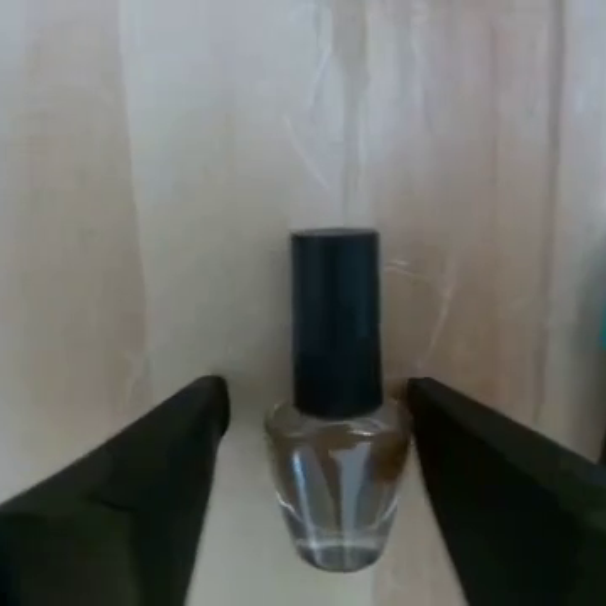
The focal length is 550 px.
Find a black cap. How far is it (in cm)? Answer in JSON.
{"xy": [335, 253], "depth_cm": 8.2}
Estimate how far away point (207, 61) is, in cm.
8.9
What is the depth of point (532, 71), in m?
0.091
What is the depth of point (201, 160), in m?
0.093
